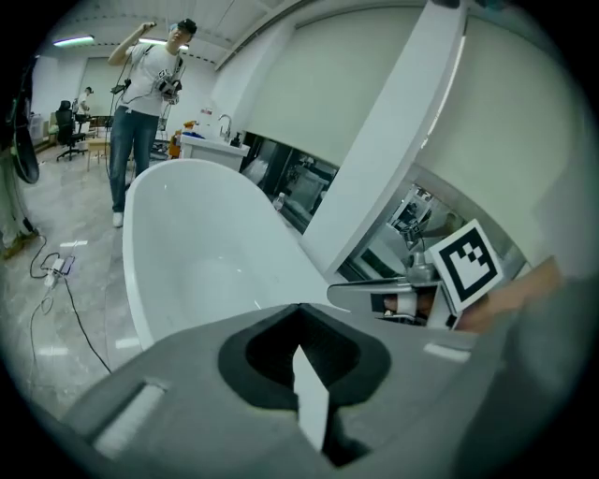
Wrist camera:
Tell me: the tub at pixel (201, 258) or the point at (241, 117), which is nearer the camera?
tub at pixel (201, 258)
Is it the point at (284, 172) or the point at (241, 189) that's farther from the camera?
point at (284, 172)
For the log: distance between the tub at pixel (201, 258) and the point at (241, 189) (centimetres)? Number only.
53.0
Less than 46 cm between the lens and the point at (259, 283)? Reply YES or NO.
NO
Tell me the distance between the camera and the point at (402, 152). Answer in centimetres. Number only.
37.6
